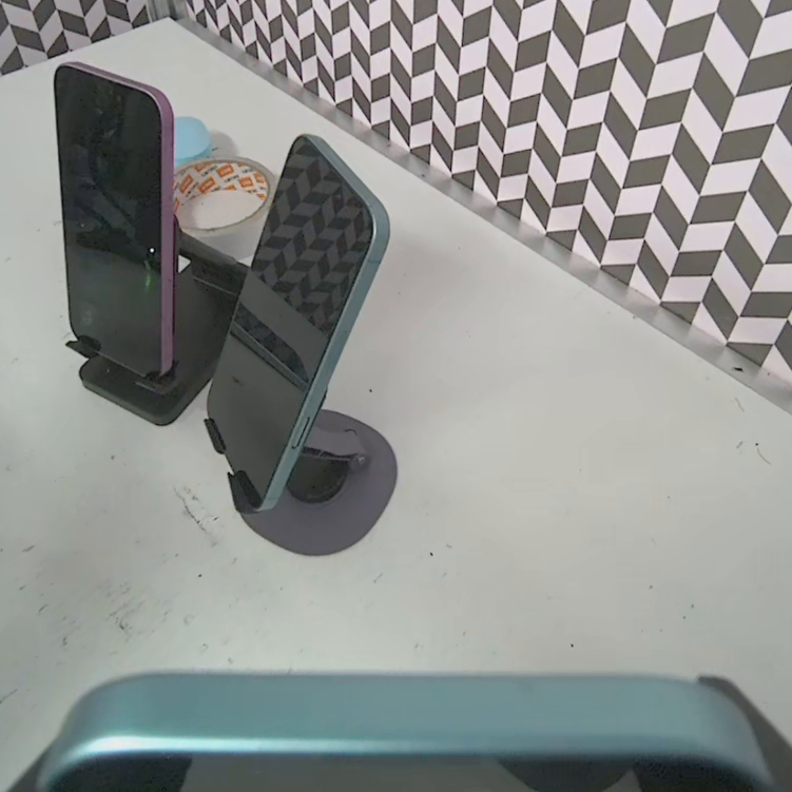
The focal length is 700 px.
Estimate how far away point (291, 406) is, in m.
0.291
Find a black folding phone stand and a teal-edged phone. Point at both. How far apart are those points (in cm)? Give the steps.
Black folding phone stand: at (323, 518), depth ≈ 36.6 cm
Teal-edged phone: at (323, 240), depth ≈ 27.1 cm
Difference across the image ≈ 12.4 cm
Depth difference = 36.6 - 27.1 = 9.5 cm
Straight-line distance = √(difference across the image² + depth difference²) = √(12.4² + 9.5²) = 15.6 cm
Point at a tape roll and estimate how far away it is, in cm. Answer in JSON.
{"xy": [224, 192], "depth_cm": 53.4}
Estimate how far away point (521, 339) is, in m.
0.450
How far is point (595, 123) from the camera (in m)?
0.440
